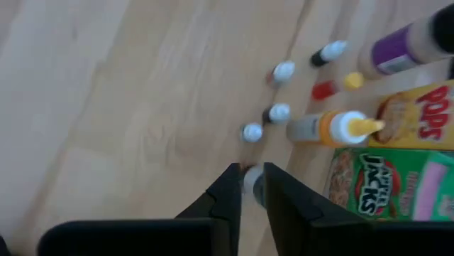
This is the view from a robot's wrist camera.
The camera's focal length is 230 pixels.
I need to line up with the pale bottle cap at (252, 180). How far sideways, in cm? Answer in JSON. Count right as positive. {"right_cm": 1.4}
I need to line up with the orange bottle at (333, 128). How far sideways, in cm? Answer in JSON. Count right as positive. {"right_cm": 7.9}
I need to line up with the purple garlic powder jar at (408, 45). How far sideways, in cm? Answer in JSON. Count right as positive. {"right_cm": 17.3}
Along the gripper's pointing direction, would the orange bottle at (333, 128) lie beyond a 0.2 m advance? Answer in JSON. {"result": false}
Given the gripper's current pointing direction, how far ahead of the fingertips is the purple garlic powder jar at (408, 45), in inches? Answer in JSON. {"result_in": 6.0}
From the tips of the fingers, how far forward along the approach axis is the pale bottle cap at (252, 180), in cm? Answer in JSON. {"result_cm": 11.3}
